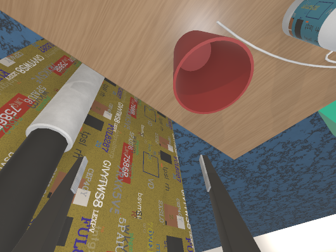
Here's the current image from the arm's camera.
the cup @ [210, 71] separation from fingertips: 190mm
